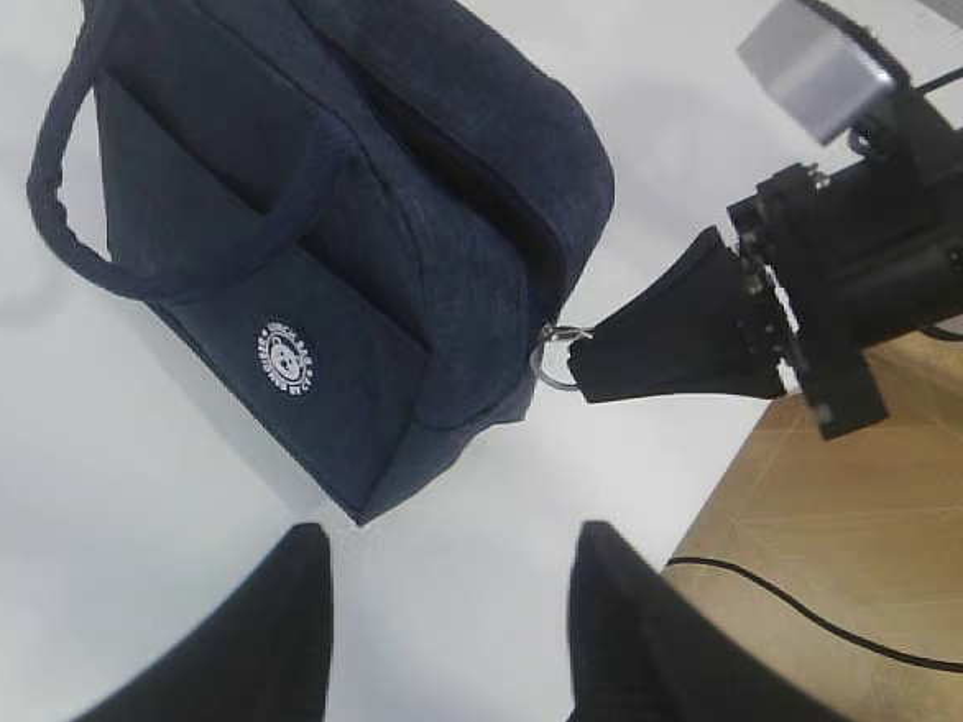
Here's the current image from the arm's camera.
Question: Pulling the small white round logo at (285, 356) to centre it in the picture: is the trailing edge its right or left side?
Answer: left

Question: If the photo were rotated 180 degrees, which side would the small white round logo at (285, 356) end up on, right or left?
Answer: right

Question: If the camera had to dodge the strap handle at (332, 145), which way should it dodge, right or left?
Answer: right

Question: Of the two sideways gaps around the strap handle at (332, 145), is the gap to the left border the larger one?
Answer: no

